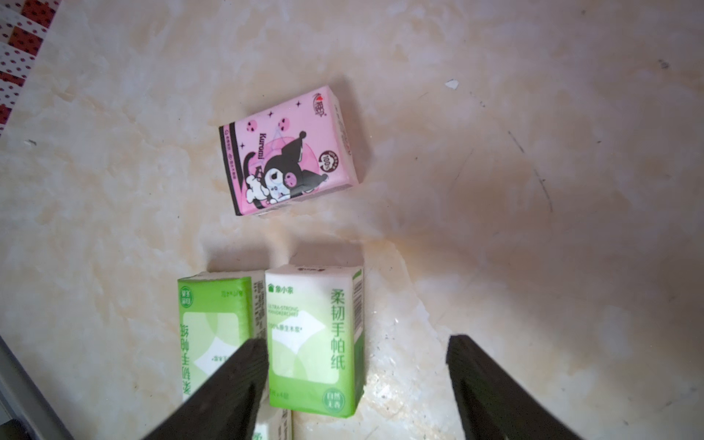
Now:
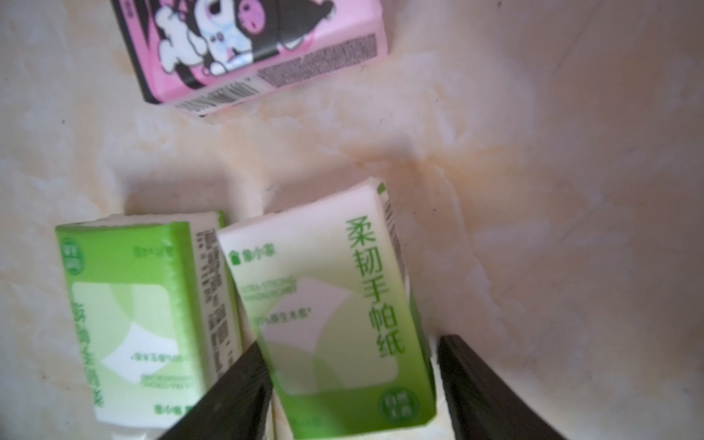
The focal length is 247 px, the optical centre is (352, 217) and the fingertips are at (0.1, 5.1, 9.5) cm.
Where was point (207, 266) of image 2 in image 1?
[258, 303]
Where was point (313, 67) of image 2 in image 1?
[320, 194]
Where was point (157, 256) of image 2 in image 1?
[234, 296]
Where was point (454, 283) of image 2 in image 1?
[406, 314]
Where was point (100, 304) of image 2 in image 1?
[198, 325]
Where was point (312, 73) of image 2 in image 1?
[319, 195]
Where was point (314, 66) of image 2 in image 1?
[320, 194]
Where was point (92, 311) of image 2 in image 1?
[192, 330]
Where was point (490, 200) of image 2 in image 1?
[423, 261]
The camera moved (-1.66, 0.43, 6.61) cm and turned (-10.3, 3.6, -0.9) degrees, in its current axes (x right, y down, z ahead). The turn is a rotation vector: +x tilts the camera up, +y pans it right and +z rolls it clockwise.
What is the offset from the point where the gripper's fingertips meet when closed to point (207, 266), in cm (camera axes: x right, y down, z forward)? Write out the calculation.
Same point in image 1: (258, 303)
Lens distortion: small
Corrected for the turn = (258, 303) rotated by (10.3, -3.6, 0.9) degrees = (243, 256)
Shift in x = 243 - 207 = 36 px
Pixels from centre = 243 - 352 = -109 px
Depth = (focal length · move right - pixels from centre · move ahead) / shift = (247 · (-1.66) - (-109) · 6.61) / 36 = (-410.02 - (-720.49)) / 36 = 310.47 / 36 = 8.6 cm
Right of the camera = (x - centre x) · depth / focal length = (207 - 352) · 8.6 / 247 = -5.0 cm
Down from the camera = (y - centre y) · depth / focal length = (266 - 217) · 8.6 / 247 = 1.7 cm
Offset = (right, down, depth) - fingertips = (-5.0, 1.7, 8.6) - (0.1, 5.1, 9.5) = (-5.1, -3.4, -0.9) cm
Between the fingers? no
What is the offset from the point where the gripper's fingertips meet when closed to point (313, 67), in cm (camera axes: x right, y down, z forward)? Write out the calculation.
Same point in image 1: (320, 194)
Lens distortion: small, but non-square pixels can throw off triangulation
Estimated depth ≈ 7.8 cm
Right of the camera ≈ -1.3 cm
Down from the camera ≈ -4.4 cm
Offset = (right, down, depth) - fingertips = (-1.3, -4.4, 7.8) - (0.1, 5.1, 9.5) = (-1.4, -9.5, -1.7) cm
Between the fingers? no
